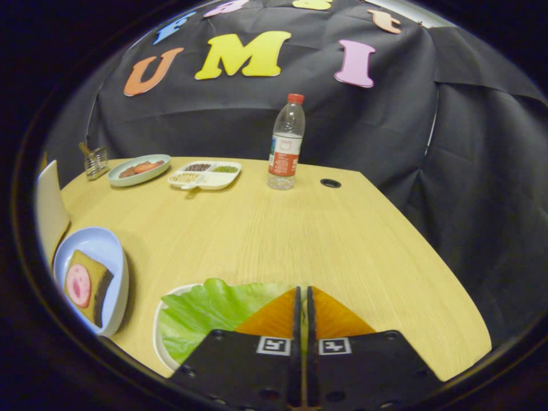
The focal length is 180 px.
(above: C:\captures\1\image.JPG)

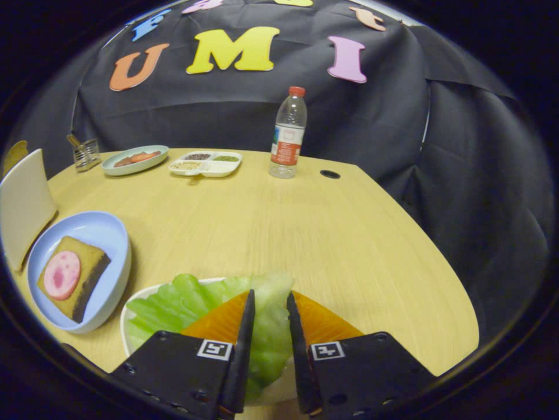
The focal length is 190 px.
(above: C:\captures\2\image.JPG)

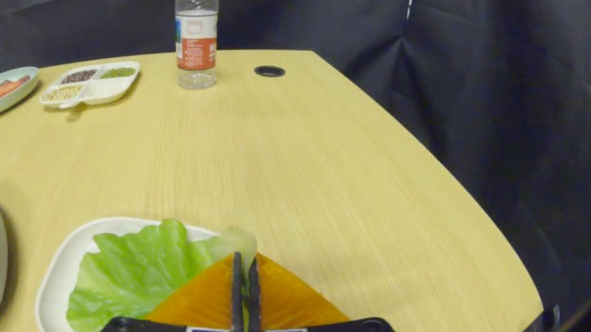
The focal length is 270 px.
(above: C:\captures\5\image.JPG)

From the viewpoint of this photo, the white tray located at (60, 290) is 11.3cm away.
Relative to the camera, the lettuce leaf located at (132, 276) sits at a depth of 13.8cm.
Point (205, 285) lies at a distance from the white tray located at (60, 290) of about 12.7cm.
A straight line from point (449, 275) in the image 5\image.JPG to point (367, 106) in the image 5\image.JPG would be 32.0cm long.
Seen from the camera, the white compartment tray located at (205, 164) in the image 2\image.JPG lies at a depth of 40.7cm.
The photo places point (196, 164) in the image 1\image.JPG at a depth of 49.2cm.
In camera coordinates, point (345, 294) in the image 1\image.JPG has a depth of 17.5cm.
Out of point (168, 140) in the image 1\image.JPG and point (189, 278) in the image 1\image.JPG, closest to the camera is point (189, 278) in the image 1\image.JPG.
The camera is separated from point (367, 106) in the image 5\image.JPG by 42.2cm.
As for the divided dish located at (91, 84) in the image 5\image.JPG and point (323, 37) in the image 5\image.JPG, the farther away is point (323, 37) in the image 5\image.JPG.
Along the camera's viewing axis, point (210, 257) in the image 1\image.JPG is 22.1cm out.
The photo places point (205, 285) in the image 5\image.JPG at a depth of 10.7cm.
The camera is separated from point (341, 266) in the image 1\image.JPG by 21.7cm.
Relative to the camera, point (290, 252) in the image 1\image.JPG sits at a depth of 24.1cm.
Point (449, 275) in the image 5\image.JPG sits 19.1cm from the camera.
